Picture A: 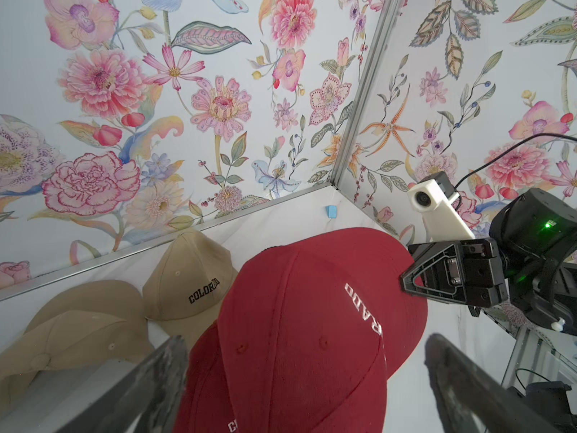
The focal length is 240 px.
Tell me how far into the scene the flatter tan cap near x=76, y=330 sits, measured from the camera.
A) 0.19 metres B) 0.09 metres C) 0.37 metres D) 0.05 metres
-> C)
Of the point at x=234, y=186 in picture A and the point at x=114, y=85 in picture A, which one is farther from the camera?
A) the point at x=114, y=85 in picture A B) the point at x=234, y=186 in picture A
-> B)
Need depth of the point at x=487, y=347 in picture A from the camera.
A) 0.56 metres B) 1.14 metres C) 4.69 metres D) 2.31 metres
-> A)
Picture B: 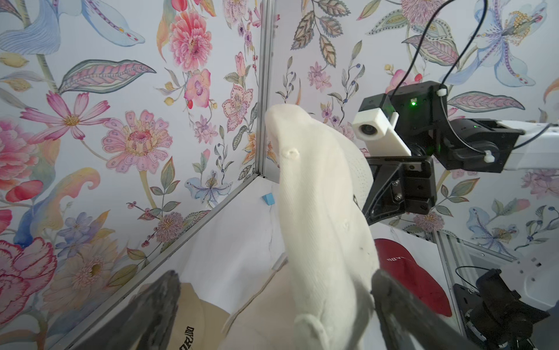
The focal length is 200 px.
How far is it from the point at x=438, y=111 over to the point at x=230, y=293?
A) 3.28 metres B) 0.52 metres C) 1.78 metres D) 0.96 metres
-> B)
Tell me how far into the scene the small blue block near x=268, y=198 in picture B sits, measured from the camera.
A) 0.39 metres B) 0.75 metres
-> B)
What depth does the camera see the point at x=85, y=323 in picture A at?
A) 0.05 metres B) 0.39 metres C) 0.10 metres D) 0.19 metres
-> B)
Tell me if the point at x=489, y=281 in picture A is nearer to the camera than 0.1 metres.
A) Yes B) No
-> B)
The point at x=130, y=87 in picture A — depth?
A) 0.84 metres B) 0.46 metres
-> B)
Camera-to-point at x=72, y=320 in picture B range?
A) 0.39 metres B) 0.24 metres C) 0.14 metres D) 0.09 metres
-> A)
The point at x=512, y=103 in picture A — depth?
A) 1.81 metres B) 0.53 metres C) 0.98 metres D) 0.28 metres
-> B)
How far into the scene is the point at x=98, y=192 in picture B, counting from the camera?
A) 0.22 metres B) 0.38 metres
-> B)
